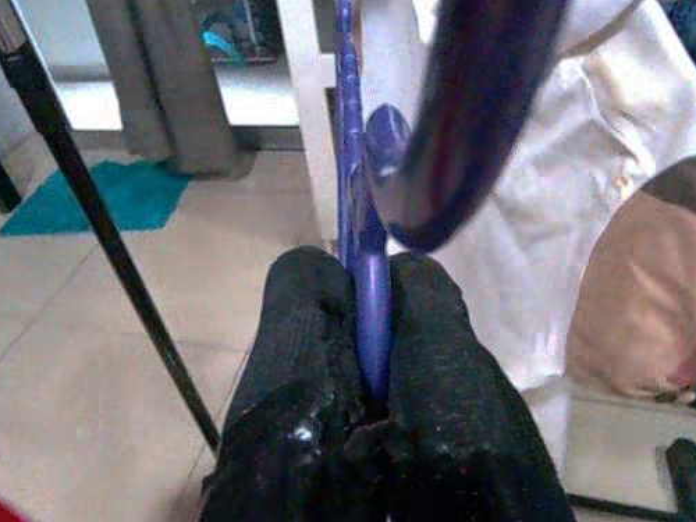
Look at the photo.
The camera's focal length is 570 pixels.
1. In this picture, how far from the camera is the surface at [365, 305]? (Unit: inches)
3.0 in
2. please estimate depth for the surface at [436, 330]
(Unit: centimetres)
7.0 cm
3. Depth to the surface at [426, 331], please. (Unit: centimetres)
7.0 cm
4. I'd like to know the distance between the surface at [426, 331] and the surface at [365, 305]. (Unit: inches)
0.4 in
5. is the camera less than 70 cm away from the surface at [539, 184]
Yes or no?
yes
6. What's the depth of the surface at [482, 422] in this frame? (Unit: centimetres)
6.0 cm
